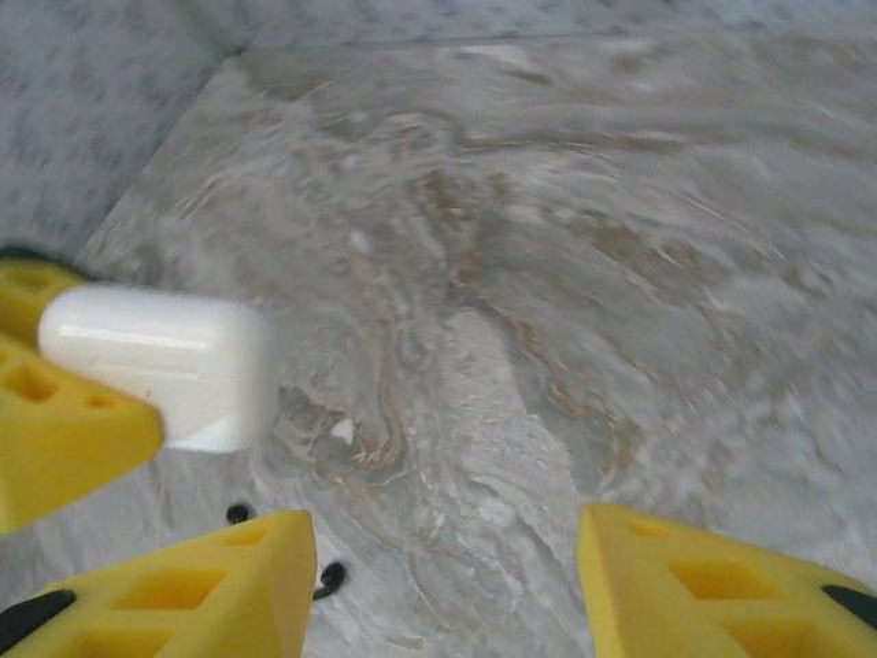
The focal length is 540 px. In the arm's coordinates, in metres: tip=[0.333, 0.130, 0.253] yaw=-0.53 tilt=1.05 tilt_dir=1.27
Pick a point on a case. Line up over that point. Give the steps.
Case: pixel (165, 363)
Going straight down, the gripper lands at: (614, 618)
Error right in the image: about -0.070 m
Error up in the image: about 0.044 m
Image right, in the arm's axes = (cos(yaw), sin(yaw)) = (cos(-0.53), sin(-0.53)) = (0.863, -0.506)
Image up, in the arm's axes = (-sin(yaw), cos(yaw)) = (0.506, 0.863)
Move = error right * image right + error up * image up = -0.070 * (0.863, -0.506) + 0.044 * (0.506, 0.863) = (-0.038, 0.073) m
Target = tip + move = (0.333, 0.130) + (-0.038, 0.073) = (0.295, 0.203) m
Distance to move = sqrt((-0.038)^2 + 0.073^2) = 0.082 m
Lined up before moving (within 0.02 m)? 0.082 >= 0.02, so no
